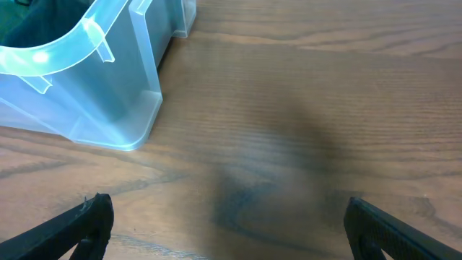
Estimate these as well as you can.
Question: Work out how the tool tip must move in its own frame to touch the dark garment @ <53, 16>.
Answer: 15.4 cm left, 7.6 cm up and 15.1 cm forward in the hand's frame.

